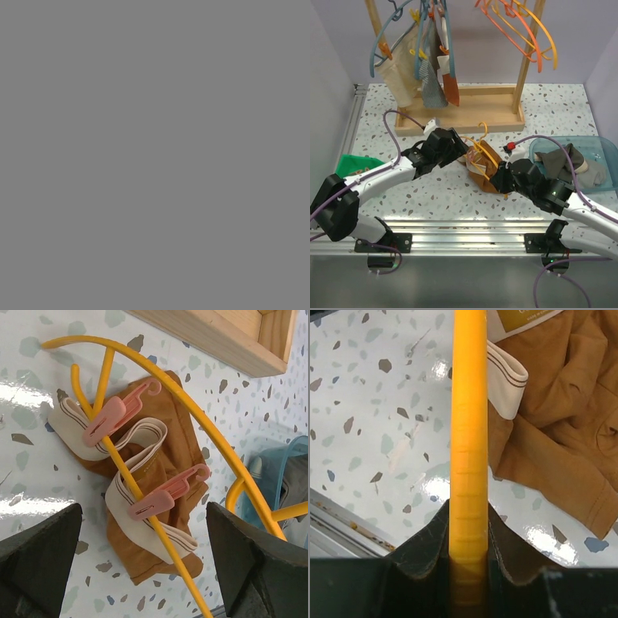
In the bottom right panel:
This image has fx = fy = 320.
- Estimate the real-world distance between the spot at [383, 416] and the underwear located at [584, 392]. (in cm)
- It's about 21.2 centimetres.
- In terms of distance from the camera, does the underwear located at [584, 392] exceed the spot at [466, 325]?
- Yes
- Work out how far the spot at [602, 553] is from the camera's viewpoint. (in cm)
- Maybe 25.7 centimetres.
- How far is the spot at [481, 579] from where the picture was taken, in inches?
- It's about 3.2 inches away.
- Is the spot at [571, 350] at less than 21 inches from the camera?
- Yes
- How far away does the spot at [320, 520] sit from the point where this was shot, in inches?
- About 14.9 inches.
